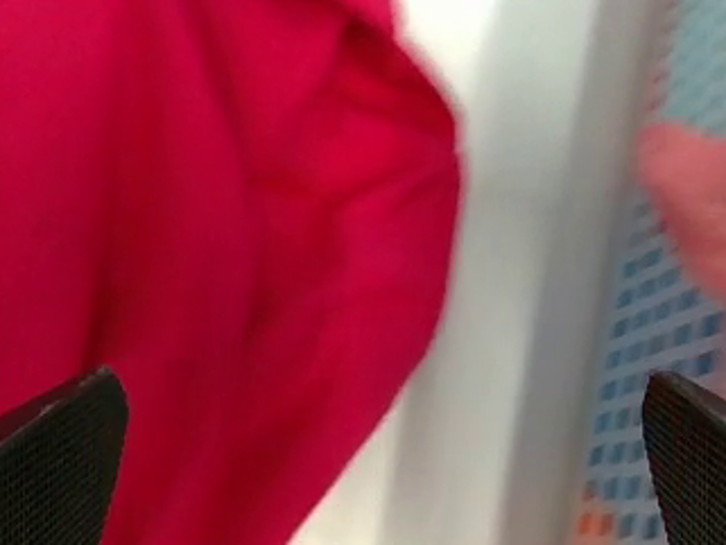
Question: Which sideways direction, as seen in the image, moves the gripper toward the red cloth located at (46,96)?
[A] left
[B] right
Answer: A

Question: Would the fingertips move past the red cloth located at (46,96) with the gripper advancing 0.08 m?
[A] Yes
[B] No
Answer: B

